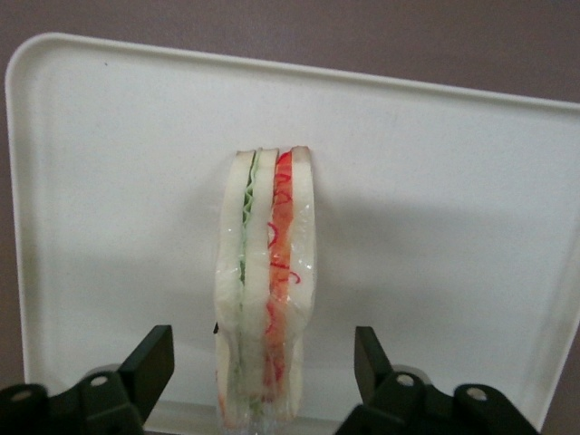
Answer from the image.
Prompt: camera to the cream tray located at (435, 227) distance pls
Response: ~232 millimetres

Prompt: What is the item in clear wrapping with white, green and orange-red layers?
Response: It is a wrapped sandwich.

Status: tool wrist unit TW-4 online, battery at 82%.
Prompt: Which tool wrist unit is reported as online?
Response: The unit reported as online is TW-4.

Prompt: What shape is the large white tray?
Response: The tray is a rectangle with rounded corners.

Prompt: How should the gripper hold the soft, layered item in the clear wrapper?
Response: It should grip it gently from the sides so the soft layers are not squashed.

